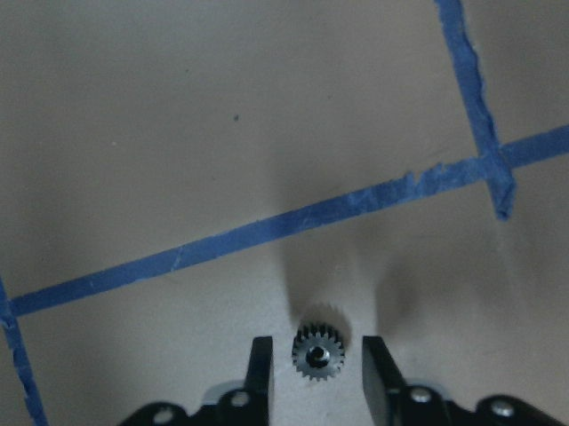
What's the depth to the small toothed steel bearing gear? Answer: The depth at the small toothed steel bearing gear is 7 in.
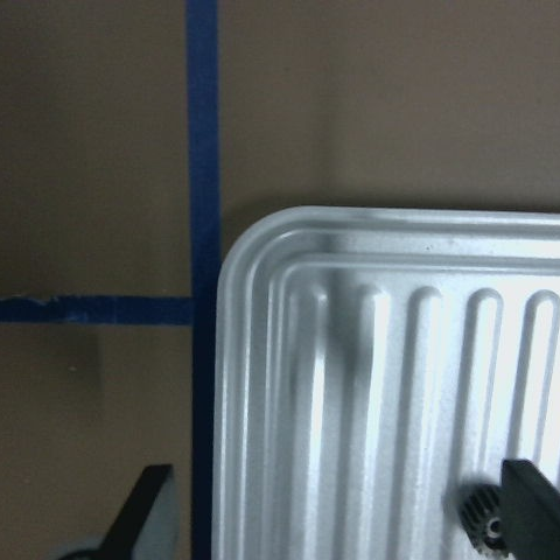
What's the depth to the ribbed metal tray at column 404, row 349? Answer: The depth at the ribbed metal tray is 8 in.
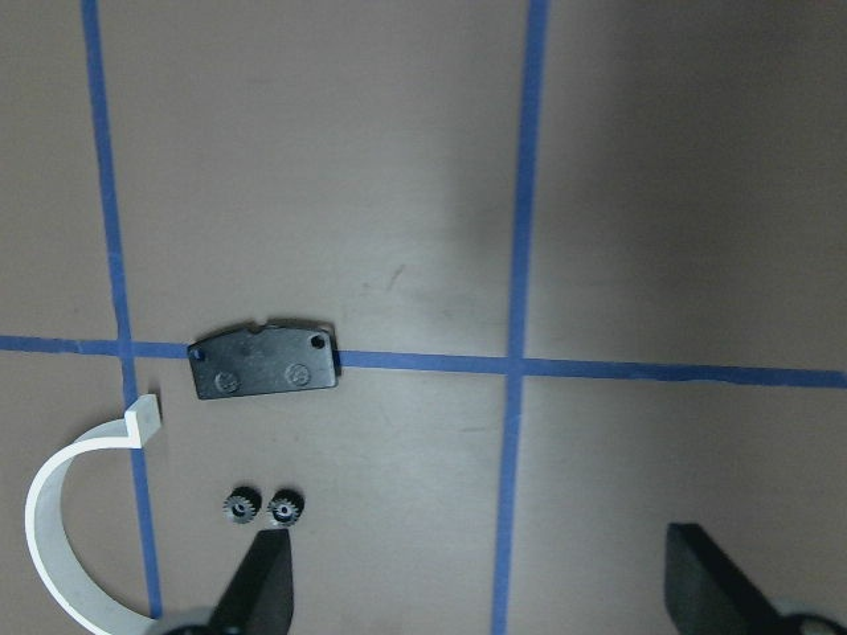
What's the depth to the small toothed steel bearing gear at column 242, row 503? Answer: The depth at the small toothed steel bearing gear at column 242, row 503 is 15 in.
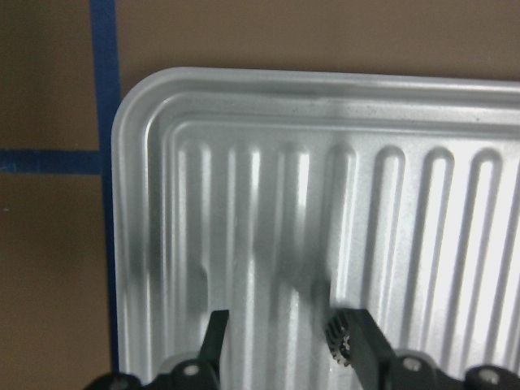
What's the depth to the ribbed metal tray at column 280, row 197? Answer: The depth at the ribbed metal tray is 6 in.
